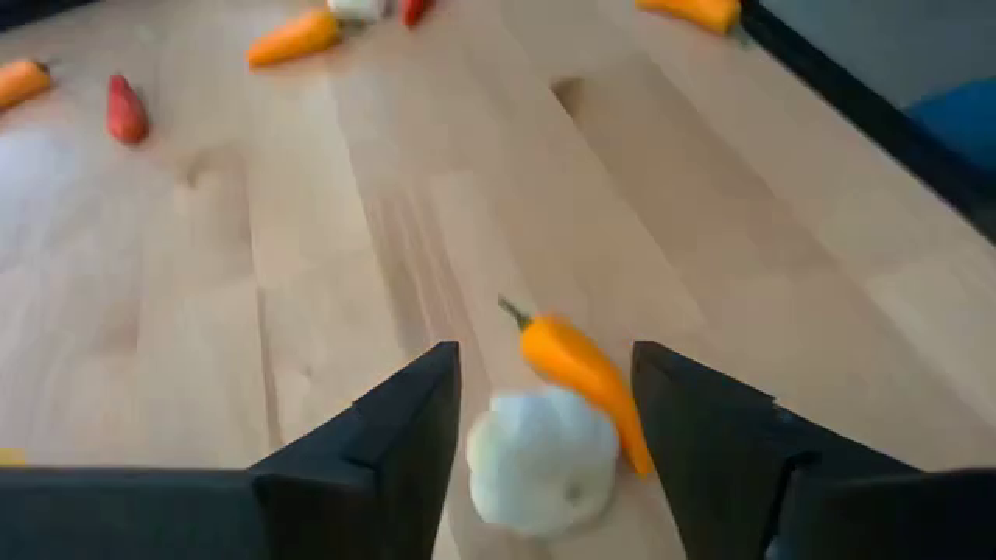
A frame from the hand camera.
Input: How should the jaws travel relative to themselves to get to the red pepper near (126, 109) in mm?
Output: left by 200, up by 53, forward by 169
Input: To reach the garlic near (540, 441), how far do I go left or right, up or down, forward or back in mm?
Output: left by 1, down by 17, back by 1
